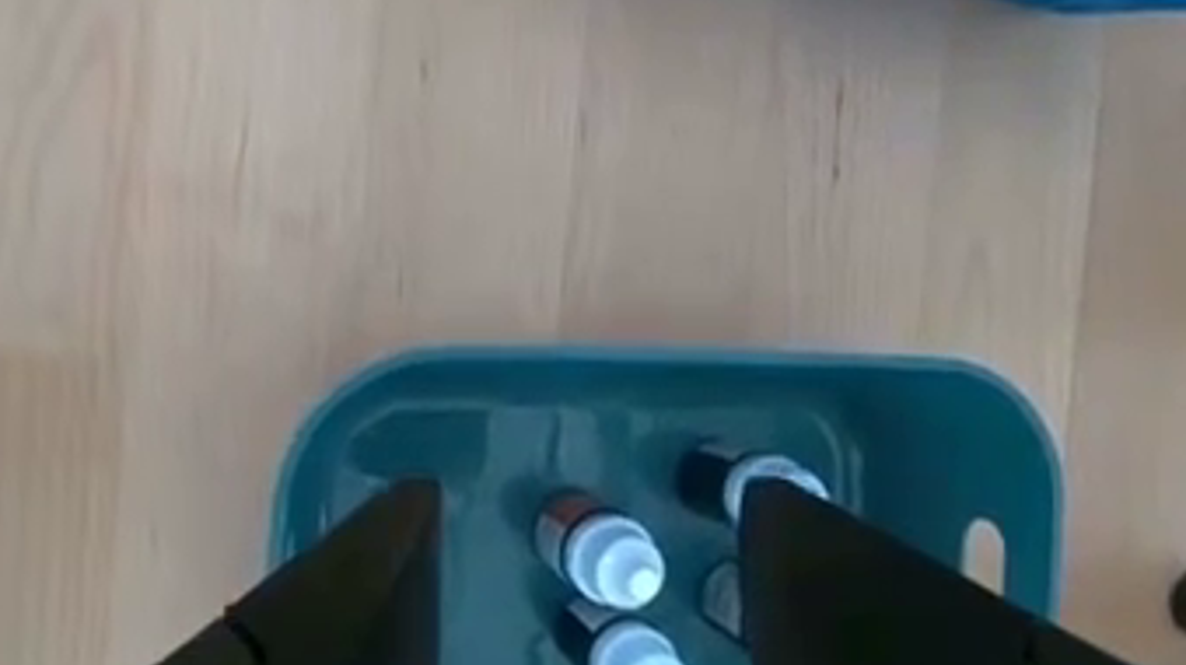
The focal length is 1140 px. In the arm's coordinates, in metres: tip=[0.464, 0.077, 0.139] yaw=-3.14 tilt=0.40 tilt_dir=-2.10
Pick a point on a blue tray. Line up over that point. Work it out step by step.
Blue tray: pixel (512, 421)
Where the gripper would land: (405, 409)
Gap right in the image: about 0.025 m
Gap up in the image: about -0.003 m
Image right, in the arm's axes = (cos(yaw), sin(yaw)) = (cos(-3.14), sin(-3.14)) = (-1.000, -0.002)
Image up, in the arm's axes = (-sin(yaw), cos(yaw)) = (0.002, -1.000)
Move = gap right * image right + gap up * image up = 0.025 * (-1.000, -0.002) + (-0.003) * (0.002, -1.000) = (-0.025, 0.003) m
New position = tip + move = (0.464, 0.077) + (-0.025, 0.003) = (0.439, 0.080) m
Distance to move = sqrt((-0.025)^2 + 0.003^2) = 0.025 m
Lined up before the move (within 0.02 m)? 0.025 >= 0.02, so no
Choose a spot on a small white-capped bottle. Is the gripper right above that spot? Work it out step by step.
Small white-capped bottle: pixel (596, 547)
Where the gripper would land: (405, 409)
Gap right in the image: about 0.034 m
Gap up in the image: about -0.026 m
Image right, in the arm's axes = (cos(yaw), sin(yaw)) = (cos(-3.14), sin(-3.14)) = (-1.000, -0.002)
Image up, in the arm's axes = (-sin(yaw), cos(yaw)) = (0.002, -1.000)
Move = gap right * image right + gap up * image up = 0.034 * (-1.000, -0.002) + (-0.026) * (0.002, -1.000) = (-0.034, 0.026) m
New position = tip + move = (0.464, 0.077) + (-0.034, 0.026) = (0.430, 0.103) m
Distance to move = sqrt((-0.034)^2 + 0.026^2) = 0.043 m
Lined up (within 0.02 m)? 0.043 >= 0.02, so no
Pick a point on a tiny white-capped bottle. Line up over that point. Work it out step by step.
Tiny white-capped bottle: pixel (715, 463)
Where the gripper would land: (405, 409)
Gap right in the image: about 0.070 m
Gap up in the image: about -0.012 m
Image right, in the arm's axes = (cos(yaw), sin(yaw)) = (cos(-3.14), sin(-3.14)) = (-1.000, -0.002)
Image up, in the arm's axes = (-sin(yaw), cos(yaw)) = (0.002, -1.000)
Move = gap right * image right + gap up * image up = 0.070 * (-1.000, -0.002) + (-0.012) * (0.002, -1.000) = (-0.070, 0.012) m
New position = tip + move = (0.464, 0.077) + (-0.070, 0.012) = (0.394, 0.089) m
Distance to move = sqrt((-0.070)^2 + 0.012^2) = 0.071 m
Lined up before the move (within 0.02 m)? 0.071 >= 0.02, so no
